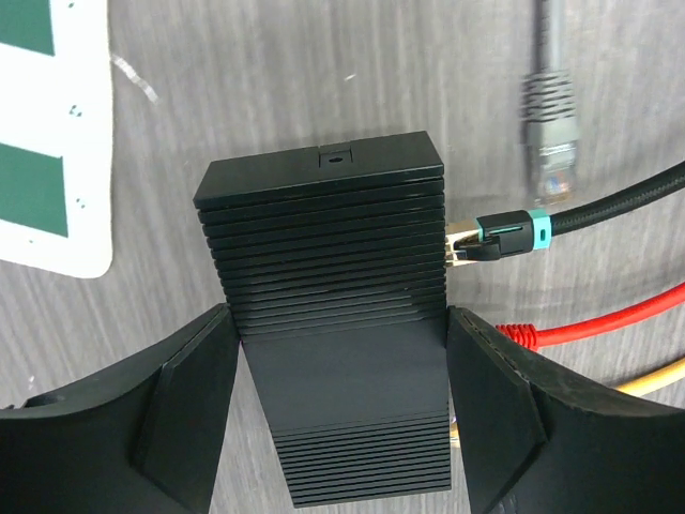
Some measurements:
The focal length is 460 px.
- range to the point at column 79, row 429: 6.0 cm
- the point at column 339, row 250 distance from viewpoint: 12.8 cm
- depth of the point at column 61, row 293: 21.7 cm
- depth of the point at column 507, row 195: 16.4 cm
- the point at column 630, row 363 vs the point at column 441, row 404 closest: The point at column 441, row 404
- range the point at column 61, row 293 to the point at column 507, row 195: 20.2 cm
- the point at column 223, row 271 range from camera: 13.1 cm
